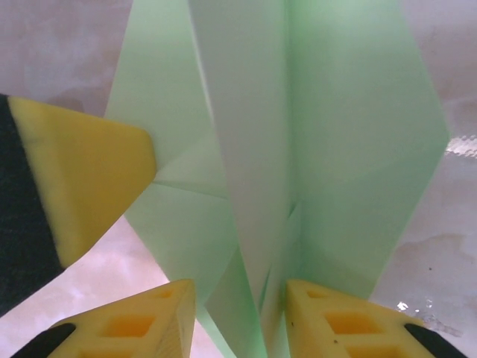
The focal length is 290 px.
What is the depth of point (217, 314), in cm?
10.9
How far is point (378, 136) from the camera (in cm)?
9.3
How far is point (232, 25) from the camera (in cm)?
9.6
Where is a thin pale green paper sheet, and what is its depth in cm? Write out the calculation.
Pixel: (315, 98)
Opposite edges: (156, 178), (428, 178)
Apparent span = 428 − 156 = 272 px
Actual span ≈ 9.3 cm
Depth = focal length × actual span / apparent span = 290 × 9.3 / 272 = 9.9 cm
